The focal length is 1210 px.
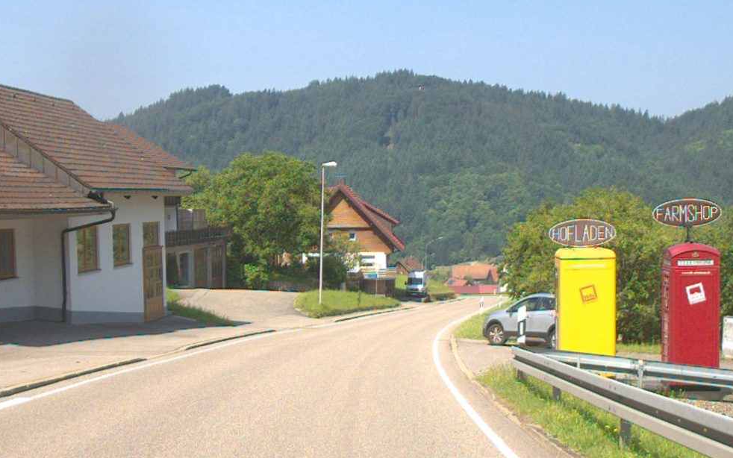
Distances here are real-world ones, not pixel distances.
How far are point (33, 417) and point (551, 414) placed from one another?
632 cm

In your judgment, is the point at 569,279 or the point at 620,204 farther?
the point at 620,204

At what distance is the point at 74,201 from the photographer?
36767 mm

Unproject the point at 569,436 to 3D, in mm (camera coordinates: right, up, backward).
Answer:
(2084, -2047, -12423)

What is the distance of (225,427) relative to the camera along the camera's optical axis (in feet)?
46.1

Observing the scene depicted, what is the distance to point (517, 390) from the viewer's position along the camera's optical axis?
17.7 m

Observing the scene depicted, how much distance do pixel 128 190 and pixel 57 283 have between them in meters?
4.42

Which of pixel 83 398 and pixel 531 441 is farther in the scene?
pixel 83 398

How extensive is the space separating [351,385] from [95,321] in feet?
73.6

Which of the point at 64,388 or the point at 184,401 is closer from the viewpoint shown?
the point at 184,401

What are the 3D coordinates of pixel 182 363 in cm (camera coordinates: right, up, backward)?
(-406, -283, -2636)

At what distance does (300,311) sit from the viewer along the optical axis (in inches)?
2623

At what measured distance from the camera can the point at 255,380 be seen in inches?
853

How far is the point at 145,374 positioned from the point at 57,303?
17.9 m

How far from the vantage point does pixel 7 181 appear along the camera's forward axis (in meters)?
34.3

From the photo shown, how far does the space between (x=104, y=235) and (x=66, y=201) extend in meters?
6.78

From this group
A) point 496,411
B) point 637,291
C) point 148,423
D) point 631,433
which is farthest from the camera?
point 637,291

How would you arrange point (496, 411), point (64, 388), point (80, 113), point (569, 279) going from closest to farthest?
point (496, 411) < point (64, 388) < point (569, 279) < point (80, 113)

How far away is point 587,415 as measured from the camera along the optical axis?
515 inches

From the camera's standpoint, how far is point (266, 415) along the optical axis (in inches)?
608

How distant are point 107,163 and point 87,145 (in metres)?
1.33

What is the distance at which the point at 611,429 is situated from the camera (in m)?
12.0

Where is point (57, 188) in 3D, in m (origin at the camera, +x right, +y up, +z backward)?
(-9.65, 1.22, -37.35)
